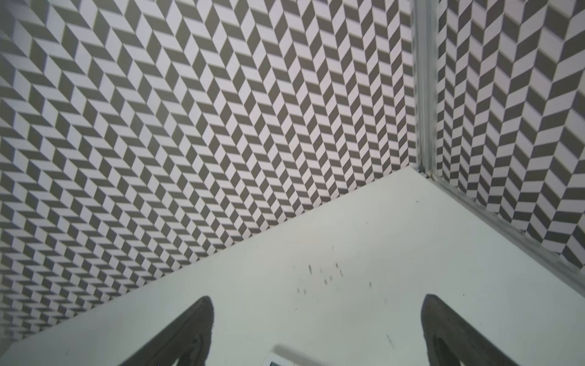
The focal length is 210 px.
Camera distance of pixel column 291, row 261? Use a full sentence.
Pixel column 291, row 261 appears at a camera distance of 42.4 cm.

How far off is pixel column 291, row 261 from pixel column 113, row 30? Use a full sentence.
A straight line from pixel column 113, row 30 to pixel column 291, row 261 would be 45.9 cm long.

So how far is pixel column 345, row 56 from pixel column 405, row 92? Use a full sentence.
Measured point to point, pixel column 345, row 56 and pixel column 405, row 92 are 15.0 cm apart.

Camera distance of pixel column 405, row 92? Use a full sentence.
The z-distance from the camera to pixel column 405, row 92 is 43.3 cm.

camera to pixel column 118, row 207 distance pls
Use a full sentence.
The depth of pixel column 118, row 207 is 42.8 cm.

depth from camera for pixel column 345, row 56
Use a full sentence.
The z-distance from the camera to pixel column 345, row 56 is 38.3 cm.

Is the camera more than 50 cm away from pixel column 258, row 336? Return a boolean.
false

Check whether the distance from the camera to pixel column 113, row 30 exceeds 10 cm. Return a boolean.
true

